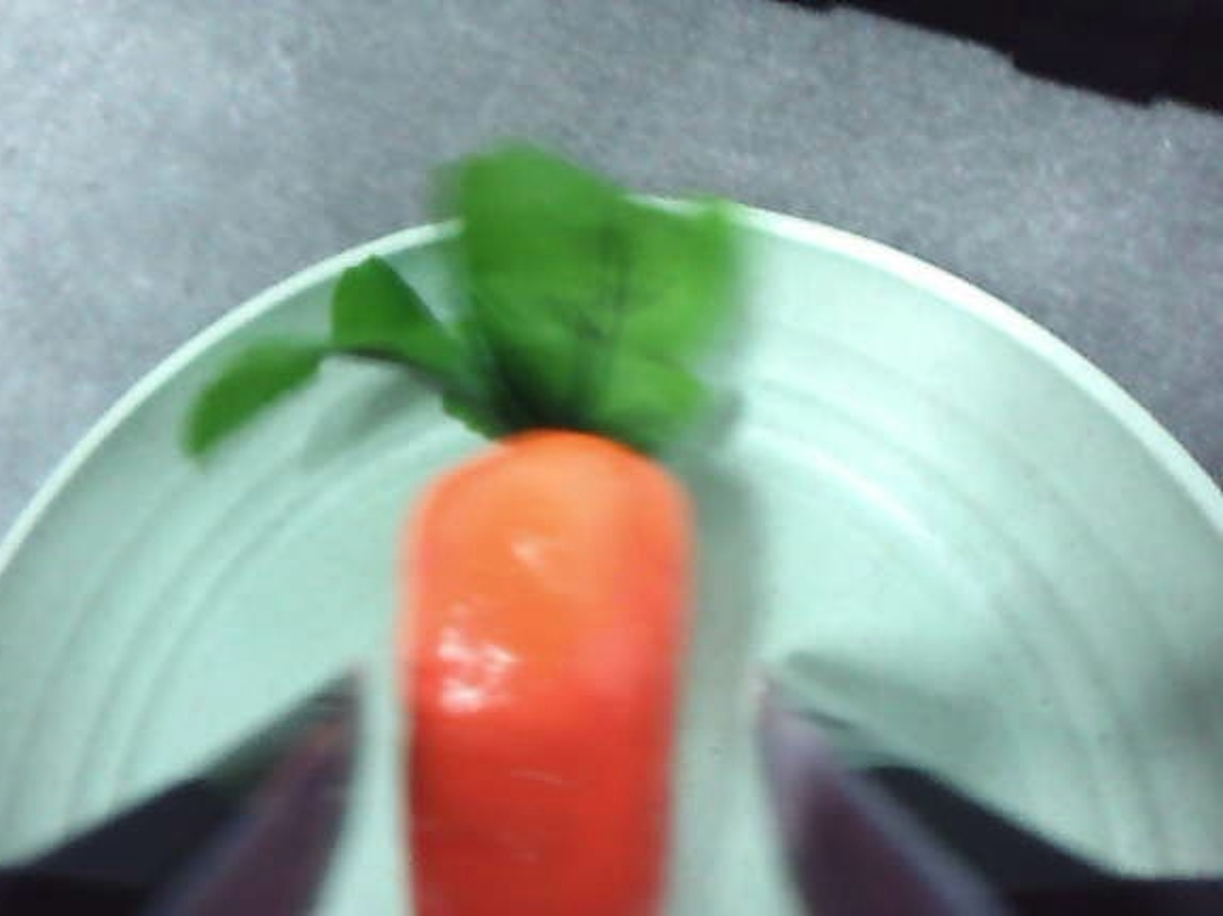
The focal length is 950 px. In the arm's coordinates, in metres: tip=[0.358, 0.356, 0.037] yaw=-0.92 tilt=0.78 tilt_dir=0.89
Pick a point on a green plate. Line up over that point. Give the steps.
Green plate: at (961, 545)
Spot straight below the gripper: (560, 690)
Gap right in the picture ≈ 0.058 m
Gap up in the picture ≈ 0.023 m
Picture right, in the arm's axes = (cos(yaw), sin(yaw)) = (cos(-0.92), sin(-0.92)) = (0.606, -0.796)
Picture up, in the arm's axes = (-sin(yaw), cos(yaw)) = (0.796, 0.606)
Move = gap right × picture right + gap up × picture up = 0.058 × (0.606, -0.796) + 0.023 × (0.796, 0.606) = (0.053, -0.032) m
New position = tip + move = (0.358, 0.356) + (0.053, -0.032) = (0.411, 0.324) m
Length of the move = √(0.053² + (-0.032)²) = 0.062 m
Lined up to begin with (within 0.02 m)? 0.062 ≥ 0.02, so no
